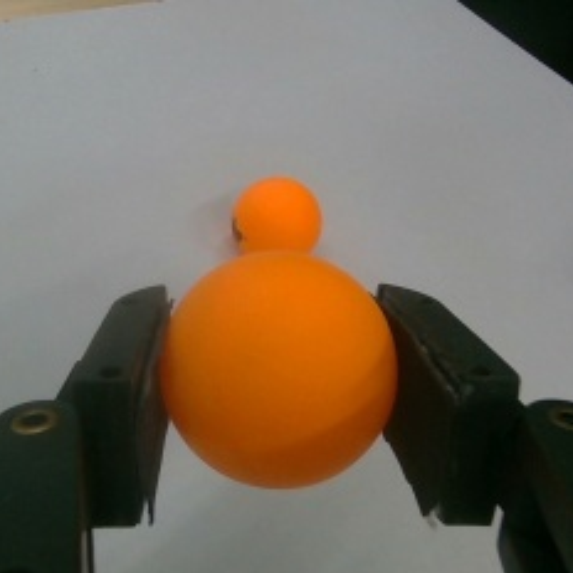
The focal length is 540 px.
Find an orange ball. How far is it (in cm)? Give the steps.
Position in the image: (275, 223)
Opposite edges: (233, 214), (319, 214)
Apparent span = 319 - 233 = 86 px
Actual span ≈ 3.7 cm
Depth = focal length * actual span / apparent span = 540 * 3.7 / 86 = 23.2 cm
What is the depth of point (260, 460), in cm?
7.3
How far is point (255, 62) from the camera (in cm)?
34.7
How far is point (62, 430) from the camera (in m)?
0.065
